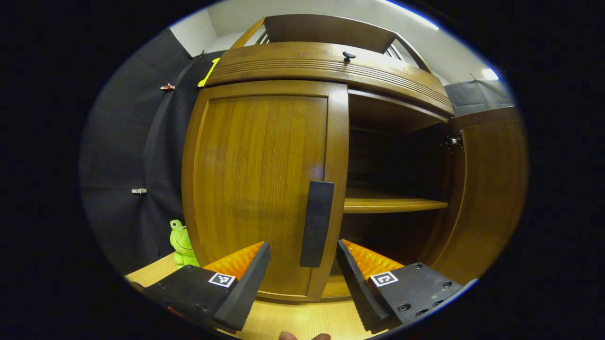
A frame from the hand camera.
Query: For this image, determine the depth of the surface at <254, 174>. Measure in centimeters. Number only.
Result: 22.1
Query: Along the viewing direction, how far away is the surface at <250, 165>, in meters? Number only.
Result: 0.220
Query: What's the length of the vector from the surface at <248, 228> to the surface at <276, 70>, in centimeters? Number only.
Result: 32.0
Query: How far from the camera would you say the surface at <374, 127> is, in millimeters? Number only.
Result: 483
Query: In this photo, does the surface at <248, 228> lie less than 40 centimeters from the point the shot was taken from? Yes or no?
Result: yes
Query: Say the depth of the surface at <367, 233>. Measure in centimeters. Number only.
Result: 60.9
